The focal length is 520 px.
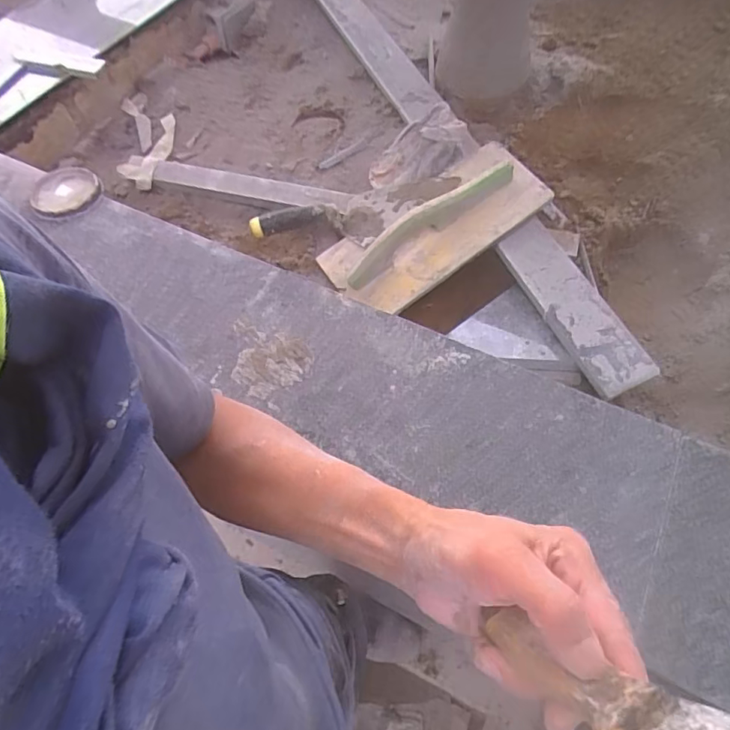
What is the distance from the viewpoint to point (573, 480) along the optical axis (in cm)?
48.8

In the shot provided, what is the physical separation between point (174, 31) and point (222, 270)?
0.747 m

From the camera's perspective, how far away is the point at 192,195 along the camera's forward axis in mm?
899

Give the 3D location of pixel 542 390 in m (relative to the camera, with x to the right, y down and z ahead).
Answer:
(0.191, 0.028, 0.540)

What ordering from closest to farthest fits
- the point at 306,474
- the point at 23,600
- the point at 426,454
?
the point at 23,600, the point at 306,474, the point at 426,454

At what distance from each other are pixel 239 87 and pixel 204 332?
724mm

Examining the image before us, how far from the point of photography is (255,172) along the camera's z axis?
3.073 feet

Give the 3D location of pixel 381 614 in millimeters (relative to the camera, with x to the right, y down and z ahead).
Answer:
(46, 623, 1287)

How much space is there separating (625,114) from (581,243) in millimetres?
308

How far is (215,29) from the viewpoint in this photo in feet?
3.774

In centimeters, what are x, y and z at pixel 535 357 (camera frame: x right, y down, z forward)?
(22.6, -1.0, 66.4)

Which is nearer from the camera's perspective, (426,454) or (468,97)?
(426,454)

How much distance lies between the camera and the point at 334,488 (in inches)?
13.40

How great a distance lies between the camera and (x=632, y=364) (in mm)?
616

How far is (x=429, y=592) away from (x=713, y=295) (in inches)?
26.02

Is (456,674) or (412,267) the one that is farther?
(456,674)

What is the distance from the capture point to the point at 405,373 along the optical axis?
56.2 centimetres

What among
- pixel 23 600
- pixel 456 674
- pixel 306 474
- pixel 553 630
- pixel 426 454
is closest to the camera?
pixel 23 600

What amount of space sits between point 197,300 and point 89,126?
597 mm

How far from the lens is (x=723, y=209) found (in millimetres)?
761

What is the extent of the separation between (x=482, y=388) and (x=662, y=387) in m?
0.298

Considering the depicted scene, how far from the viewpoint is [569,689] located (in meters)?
0.221
